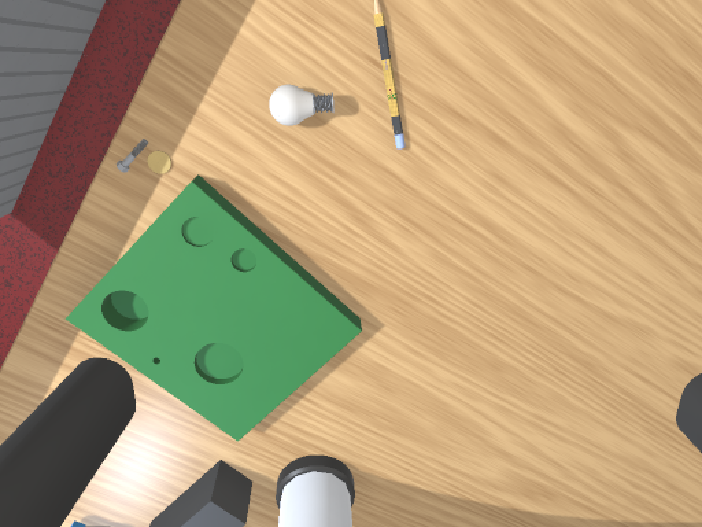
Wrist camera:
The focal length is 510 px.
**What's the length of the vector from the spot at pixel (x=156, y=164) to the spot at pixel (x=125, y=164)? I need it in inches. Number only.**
1.0

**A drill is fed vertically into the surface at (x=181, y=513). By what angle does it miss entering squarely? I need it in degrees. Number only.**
90

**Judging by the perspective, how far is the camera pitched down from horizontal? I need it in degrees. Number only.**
68

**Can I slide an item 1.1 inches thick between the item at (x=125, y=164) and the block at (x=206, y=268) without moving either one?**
yes

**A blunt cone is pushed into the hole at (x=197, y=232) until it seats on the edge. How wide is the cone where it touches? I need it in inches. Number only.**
1.1

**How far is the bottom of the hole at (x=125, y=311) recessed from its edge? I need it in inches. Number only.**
0.9

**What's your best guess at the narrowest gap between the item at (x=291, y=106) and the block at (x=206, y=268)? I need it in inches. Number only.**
3.4

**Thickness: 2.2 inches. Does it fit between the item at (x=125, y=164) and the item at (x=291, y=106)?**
yes

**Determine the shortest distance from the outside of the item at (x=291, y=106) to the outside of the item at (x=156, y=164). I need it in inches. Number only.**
4.0

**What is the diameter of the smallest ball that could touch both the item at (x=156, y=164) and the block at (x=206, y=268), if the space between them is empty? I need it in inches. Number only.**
0.8

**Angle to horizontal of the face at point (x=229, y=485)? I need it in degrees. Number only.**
90

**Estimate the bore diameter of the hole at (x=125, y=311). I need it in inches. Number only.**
1.7

